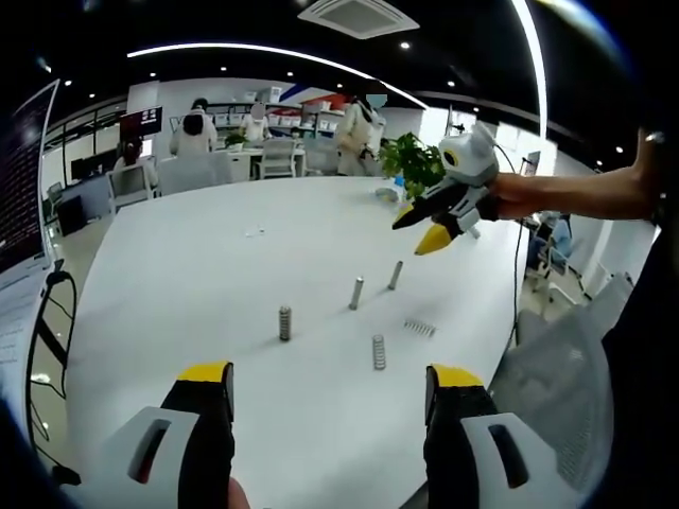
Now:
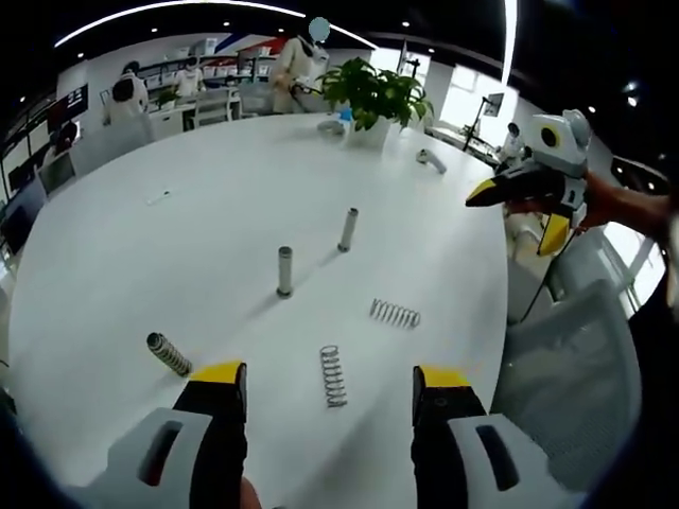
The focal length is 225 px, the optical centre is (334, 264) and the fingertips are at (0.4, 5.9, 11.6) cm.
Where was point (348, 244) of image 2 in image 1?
[394, 285]
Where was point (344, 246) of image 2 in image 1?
[392, 286]
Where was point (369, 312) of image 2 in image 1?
[404, 325]
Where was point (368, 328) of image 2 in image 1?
[403, 333]
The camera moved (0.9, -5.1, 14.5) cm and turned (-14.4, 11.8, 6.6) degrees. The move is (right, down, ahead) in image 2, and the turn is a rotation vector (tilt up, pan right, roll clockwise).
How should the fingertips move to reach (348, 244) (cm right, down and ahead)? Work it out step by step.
Same point in image 1: (394, 285)
Lens distortion: small
Without the rotation = (394, 285) rotated by (14.4, -11.8, -6.6) degrees = (345, 224)
Disparity in y = 224 - 244 = -20 px
Pixels from centre = 224 - 264 = -40 px
Depth = (focal length * move down - pixels from centre * move ahead) / disparity = (225 * (-5.1) - (-40) * 14.5) / (-20) = (-1147.5 - (-580)) / (-20) = -567.5 / (-20) = 28.4 cm
Right of the camera = (x - centre x) * depth / focal length = (348 - 334) * 28.4 / 225 = 1.8 cm
Down from the camera = (y - centre y) * depth / focal length = (244 - 264) * 28.4 / 225 = -2.5 cm
From the fingertips = (right, down, depth) - fingertips = (1.8, -2.5, 28.4) - (0.4, 5.9, 11.6) = (1.4, -8.4, 16.8) cm
Is that point where the fingertips would close? no
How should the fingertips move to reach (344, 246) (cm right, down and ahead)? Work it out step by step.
Same point in image 1: (392, 286)
Lens distortion: small
Without the rotation = (392, 286) rotated by (14.4, -11.8, -6.6) degrees = (343, 225)
Disparity in y = 225 - 246 = -21 px
Pixels from centre = 225 - 264 = -39 px
Depth = (focal length * move down - pixels from centre * move ahead) / disparity = (225 * (-5.1) - (-39) * 14.5) / (-21) = (-1147.5 - (-565.5)) / (-21) = -582 / (-21) = 27.7 cm
Right of the camera = (x - centre x) * depth / focal length = (344 - 334) * 27.7 / 225 = 1.2 cm
Down from the camera = (y - centre y) * depth / focal length = (246 - 264) * 27.7 / 225 = -2.2 cm
From the fingertips = (right, down, depth) - fingertips = (1.2, -2.2, 27.7) - (0.4, 5.9, 11.6) = (0.8, -8.1, 16.1) cm
Is that point where the fingertips would close? no
